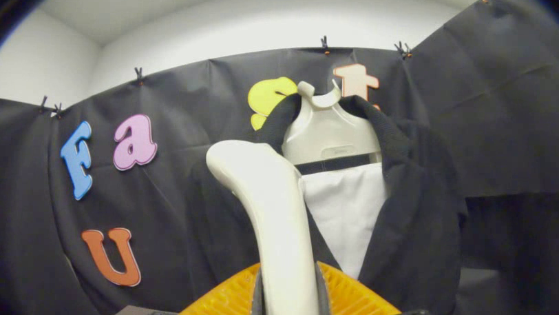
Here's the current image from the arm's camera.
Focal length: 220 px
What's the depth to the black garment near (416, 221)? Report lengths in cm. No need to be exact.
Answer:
23 cm
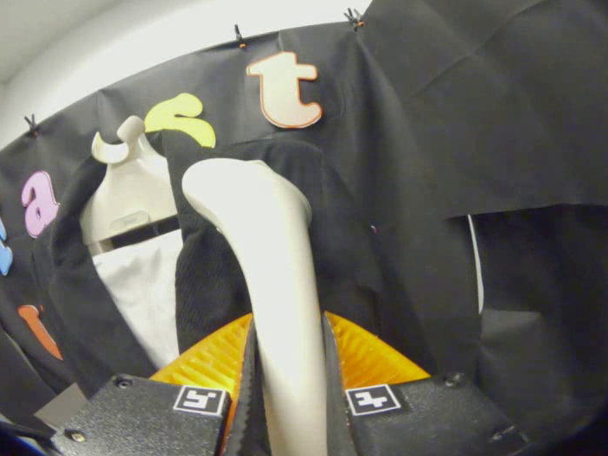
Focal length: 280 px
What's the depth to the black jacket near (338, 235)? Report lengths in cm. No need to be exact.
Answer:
23 cm
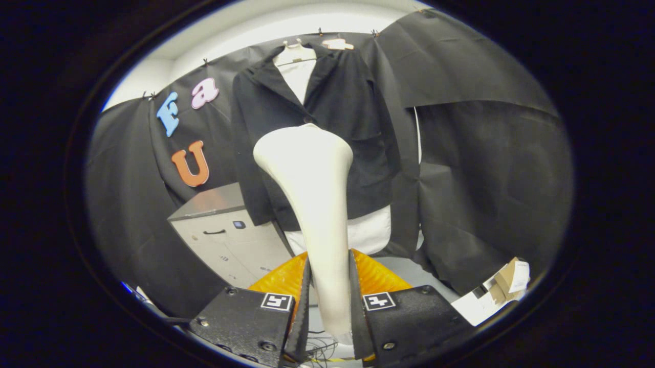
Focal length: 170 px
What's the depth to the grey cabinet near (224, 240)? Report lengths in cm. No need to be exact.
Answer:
48 cm
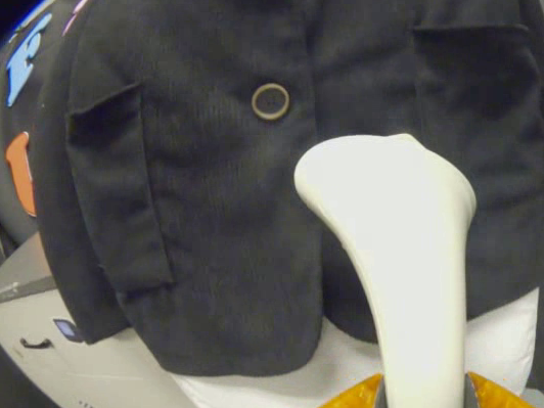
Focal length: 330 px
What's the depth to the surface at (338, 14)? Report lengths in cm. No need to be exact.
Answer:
18 cm
